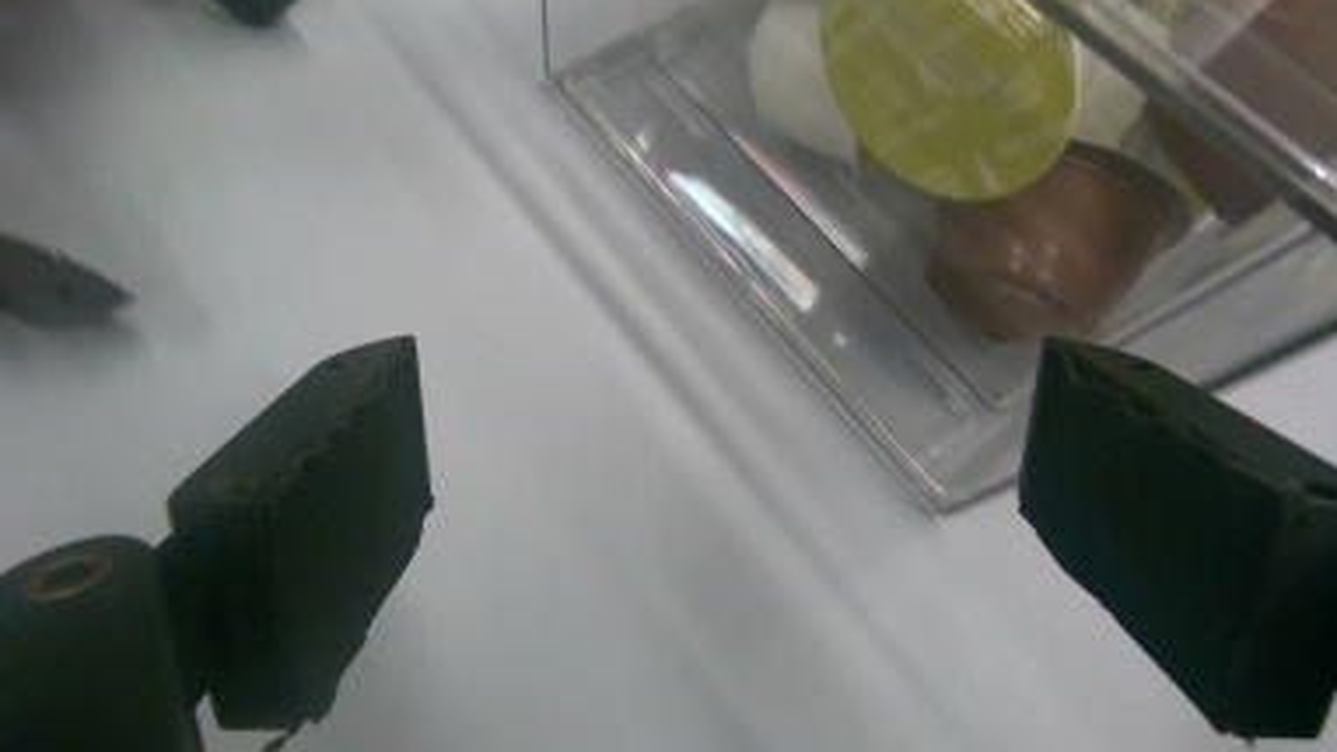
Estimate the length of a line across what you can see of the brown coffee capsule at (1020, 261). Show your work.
Actual size ~ 4.4 cm
Edge pixels: (964, 318), (1124, 157)
Size in pixels = sqrt((1124 - 964)**2 + (318 - 157)**2) = 227 px
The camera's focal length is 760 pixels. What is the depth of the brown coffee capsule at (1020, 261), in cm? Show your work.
Distance from the camera = focal length * actual size / size in pixels = 760 * 4.4 / 227 = 14.7 cm
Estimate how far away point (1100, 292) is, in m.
0.147
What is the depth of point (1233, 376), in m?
0.080
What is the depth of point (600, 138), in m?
0.208
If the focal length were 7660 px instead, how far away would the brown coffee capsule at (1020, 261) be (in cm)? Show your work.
Distance from the camera = focal length * actual size / size in pixels = 7660 * 4.4 / 227 = 148.5 cm
